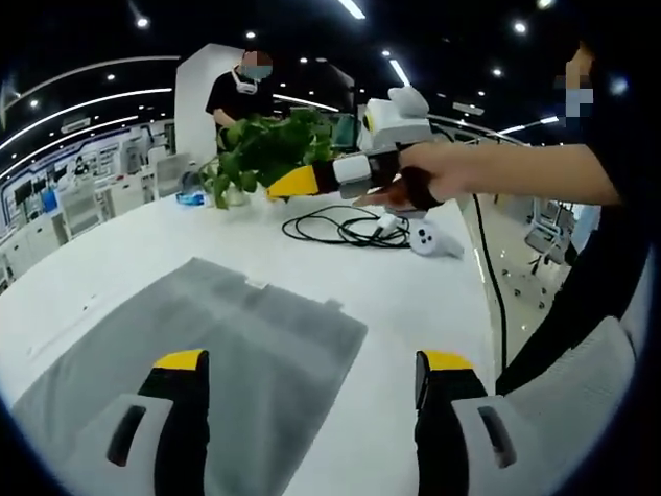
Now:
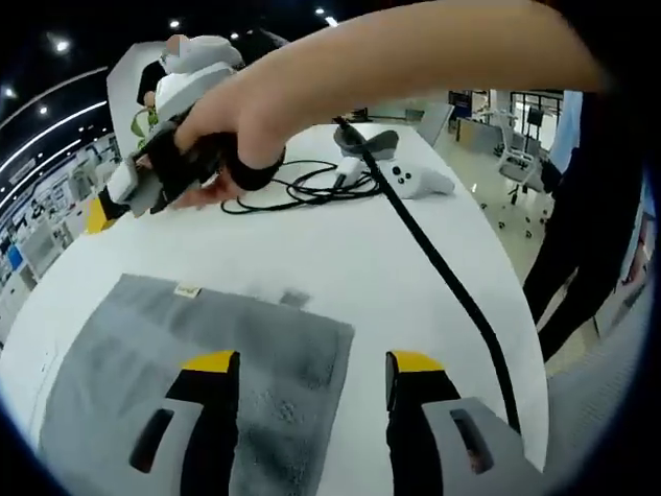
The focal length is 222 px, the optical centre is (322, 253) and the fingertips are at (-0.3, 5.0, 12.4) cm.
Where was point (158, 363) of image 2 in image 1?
[226, 328]
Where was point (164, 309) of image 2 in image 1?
[235, 292]
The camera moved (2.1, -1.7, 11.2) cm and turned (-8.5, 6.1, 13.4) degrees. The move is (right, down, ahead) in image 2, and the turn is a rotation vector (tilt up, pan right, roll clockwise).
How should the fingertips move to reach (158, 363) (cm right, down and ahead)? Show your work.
Same point in image 1: (226, 328)
Lens distortion: too large to triangulate
Depth by eye: about 14.1 cm
Right of the camera: about -14.9 cm
Down from the camera: about 10.1 cm
From the fingertips = (right, down, depth) - fingertips = (-14.9, 10.1, 14.1) - (-0.3, 5.0, 12.4) = (-14.6, 5.1, 1.7) cm
Between the fingers? no
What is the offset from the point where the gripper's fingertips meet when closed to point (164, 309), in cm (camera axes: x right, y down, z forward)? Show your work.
Same point in image 1: (235, 292)
Lens distortion: too large to triangulate
Depth by eye: about 19.2 cm
Right of the camera: about -17.2 cm
Down from the camera: about 6.2 cm
From the fingertips = (right, down, depth) - fingertips = (-17.2, 6.2, 19.2) - (-0.3, 5.0, 12.4) = (-16.9, 1.2, 6.8) cm
Between the fingers? no
